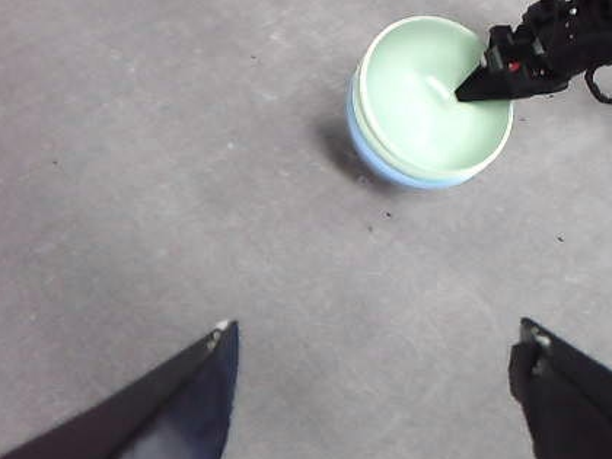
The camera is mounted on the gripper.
When pixel x=111, y=147 and pixel x=366, y=383 are compared by camera distance, the farther is pixel x=111, y=147.
Straight-line distance, pixel x=327, y=359 to pixel x=434, y=44: 29.0cm.
Seen from the camera, pixel x=327, y=359 lies at a depth of 54.8cm.
Relative to the camera, pixel x=398, y=430 sits at a depth of 51.8cm.
Pixel x=434, y=44 sits 57.8cm from the camera.
From where the picture was taken, pixel x=520, y=299 is about 58.1cm away.
